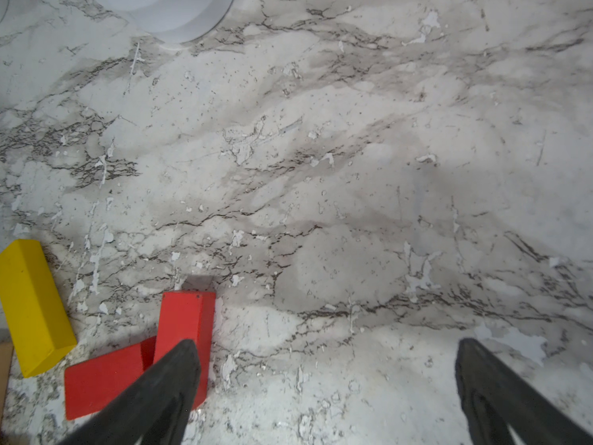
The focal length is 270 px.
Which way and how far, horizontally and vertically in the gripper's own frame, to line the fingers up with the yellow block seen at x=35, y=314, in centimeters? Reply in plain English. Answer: In the gripper's frame, pointing the fingers straight at the yellow block seen at x=35, y=314 calls for a shift of 19.9 cm to the left and 5.9 cm down.
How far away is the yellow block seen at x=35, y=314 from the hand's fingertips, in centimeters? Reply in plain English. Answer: The fingertips are 21.9 cm from the yellow block seen at x=35, y=314.
